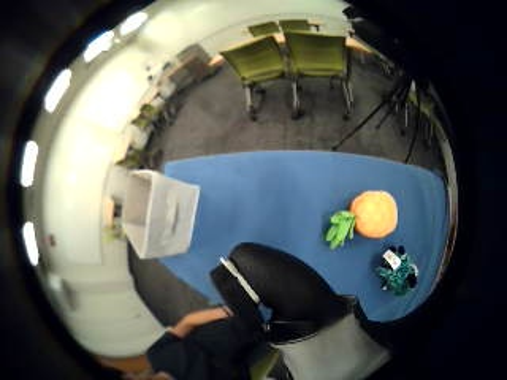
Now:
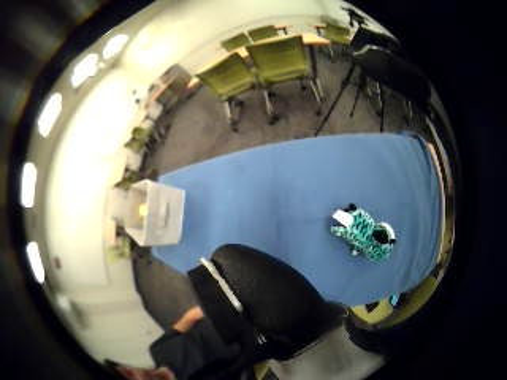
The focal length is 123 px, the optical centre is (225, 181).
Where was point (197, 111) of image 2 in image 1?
[213, 94]
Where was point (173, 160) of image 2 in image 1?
[181, 143]
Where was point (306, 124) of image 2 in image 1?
[332, 126]
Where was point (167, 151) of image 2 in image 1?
[175, 132]
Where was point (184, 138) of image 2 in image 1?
[196, 121]
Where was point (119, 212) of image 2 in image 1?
[119, 192]
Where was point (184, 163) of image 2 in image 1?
[193, 148]
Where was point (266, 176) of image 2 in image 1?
[320, 196]
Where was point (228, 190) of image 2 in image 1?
[269, 204]
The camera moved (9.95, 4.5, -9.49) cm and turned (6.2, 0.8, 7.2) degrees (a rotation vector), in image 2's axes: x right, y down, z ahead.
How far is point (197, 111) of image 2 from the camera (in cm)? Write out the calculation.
Same point in image 1: (213, 94)
Lens distortion: too large to triangulate
Depth ≈ 191.2 cm
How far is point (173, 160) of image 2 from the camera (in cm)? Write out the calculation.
Same point in image 1: (181, 143)
Lens distortion: small
Corrected for the turn = (181, 143) rotated by (-6.2, -0.8, -7.2) degrees = (177, 163)
Disparity in x = 177 − 173 = 4 px, too small to triangulate
Depth ≈ 189.8 cm
